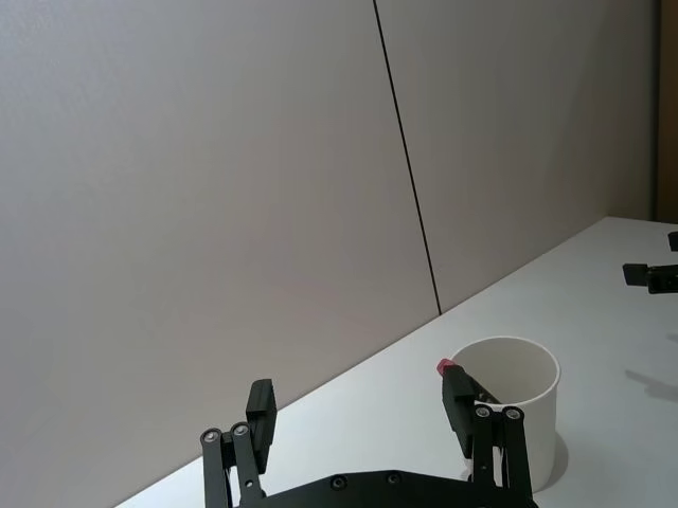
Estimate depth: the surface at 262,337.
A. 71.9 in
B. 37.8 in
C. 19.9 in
C. 19.9 in
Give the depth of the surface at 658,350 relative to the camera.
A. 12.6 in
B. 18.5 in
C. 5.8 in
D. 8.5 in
B. 18.5 in
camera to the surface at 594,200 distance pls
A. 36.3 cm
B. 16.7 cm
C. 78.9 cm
C. 78.9 cm
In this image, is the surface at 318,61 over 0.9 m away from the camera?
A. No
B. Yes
A. No
